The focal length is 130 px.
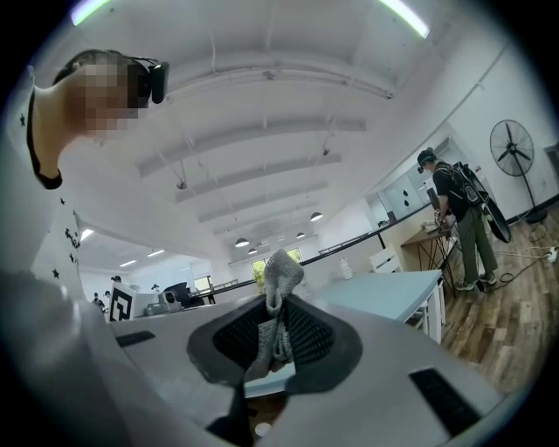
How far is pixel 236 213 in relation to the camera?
16.080 ft

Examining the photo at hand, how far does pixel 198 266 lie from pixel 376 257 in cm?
556.6

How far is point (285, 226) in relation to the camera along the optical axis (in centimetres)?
669.7

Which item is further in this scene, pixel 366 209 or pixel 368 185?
pixel 366 209

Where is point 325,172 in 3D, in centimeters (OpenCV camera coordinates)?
(173.1, -202.6, 447.8)

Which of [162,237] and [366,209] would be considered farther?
[366,209]

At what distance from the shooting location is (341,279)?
1034mm

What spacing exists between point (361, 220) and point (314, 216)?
1722 millimetres

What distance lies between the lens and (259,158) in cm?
314.3

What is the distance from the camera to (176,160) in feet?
6.47

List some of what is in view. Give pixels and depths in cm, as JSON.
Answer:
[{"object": "grey knitted cloth", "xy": [280, 285], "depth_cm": 10.2}]

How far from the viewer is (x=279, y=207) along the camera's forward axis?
5.79m

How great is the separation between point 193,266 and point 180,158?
4184 millimetres

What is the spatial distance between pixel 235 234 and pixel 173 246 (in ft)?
10.45

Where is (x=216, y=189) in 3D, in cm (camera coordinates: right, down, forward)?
(-174.6, -107.1, 346.2)

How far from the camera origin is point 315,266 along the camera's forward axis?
111.4cm

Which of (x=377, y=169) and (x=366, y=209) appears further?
(x=366, y=209)

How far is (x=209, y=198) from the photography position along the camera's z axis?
144.83 inches
